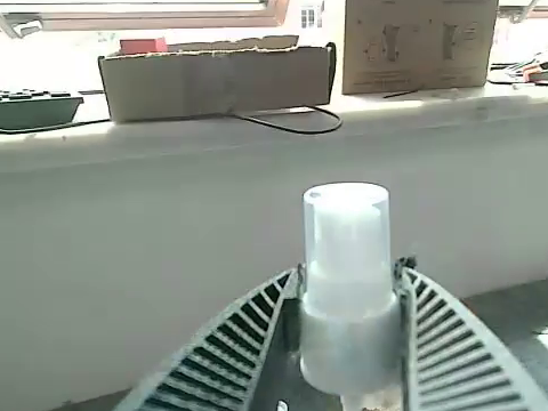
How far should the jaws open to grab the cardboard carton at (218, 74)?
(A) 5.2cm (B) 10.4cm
A
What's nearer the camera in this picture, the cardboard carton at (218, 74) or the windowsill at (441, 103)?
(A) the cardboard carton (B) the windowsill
A
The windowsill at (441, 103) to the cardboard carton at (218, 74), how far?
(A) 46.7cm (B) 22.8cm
B
